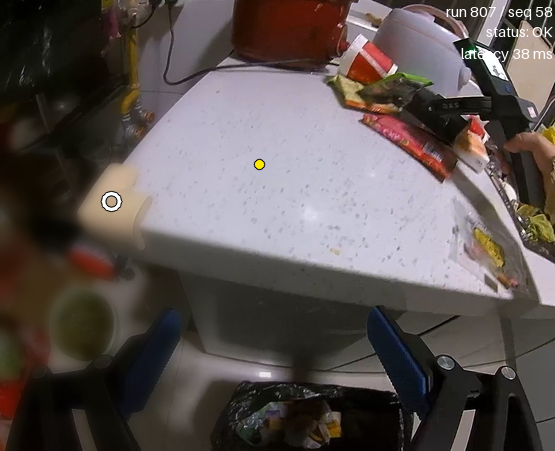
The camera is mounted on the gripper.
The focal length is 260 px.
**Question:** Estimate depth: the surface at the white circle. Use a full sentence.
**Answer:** Seen from the camera, the surface at the white circle lies at a depth of 149 mm.

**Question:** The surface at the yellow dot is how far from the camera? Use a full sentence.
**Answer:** The distance from the camera to the surface at the yellow dot comes out to 209 mm.

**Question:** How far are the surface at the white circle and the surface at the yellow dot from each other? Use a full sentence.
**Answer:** From the surface at the white circle to the surface at the yellow dot it is 121 mm.

